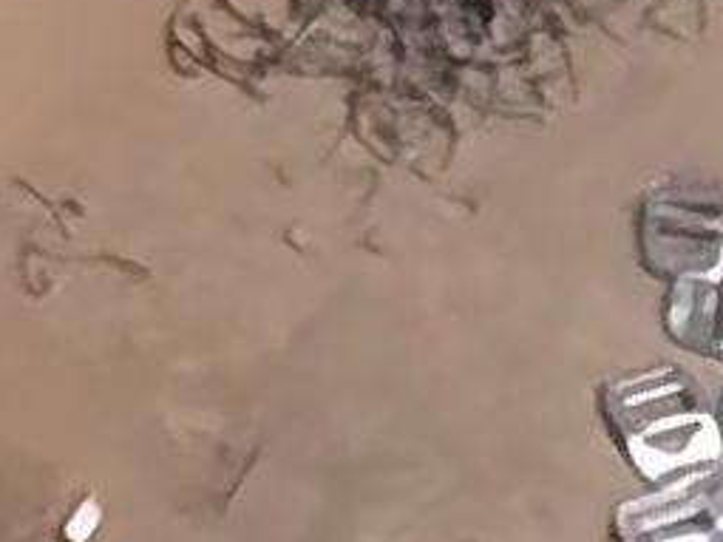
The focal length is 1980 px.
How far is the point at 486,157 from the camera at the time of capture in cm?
62.7

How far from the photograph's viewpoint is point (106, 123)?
2.057 ft

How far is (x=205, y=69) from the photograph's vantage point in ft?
2.097

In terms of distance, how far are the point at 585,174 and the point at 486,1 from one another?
0.071 metres

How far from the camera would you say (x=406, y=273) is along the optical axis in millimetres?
603

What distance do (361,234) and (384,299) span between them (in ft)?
0.083

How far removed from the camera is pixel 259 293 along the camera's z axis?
595 mm

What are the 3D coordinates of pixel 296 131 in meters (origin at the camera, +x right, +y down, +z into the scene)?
(-0.021, -0.044, 0.630)

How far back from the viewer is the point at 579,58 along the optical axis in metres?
0.647

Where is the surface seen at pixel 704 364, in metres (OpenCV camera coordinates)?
(0.102, 0.028, 0.589)

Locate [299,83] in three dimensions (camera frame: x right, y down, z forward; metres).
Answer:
(-0.020, -0.060, 0.639)

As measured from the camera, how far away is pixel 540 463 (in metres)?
0.575

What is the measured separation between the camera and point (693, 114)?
637 millimetres

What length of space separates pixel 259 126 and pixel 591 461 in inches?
5.97

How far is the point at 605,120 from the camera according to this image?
63.6 cm

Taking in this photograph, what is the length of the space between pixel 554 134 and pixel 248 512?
0.163 meters

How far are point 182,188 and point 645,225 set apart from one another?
14.4cm
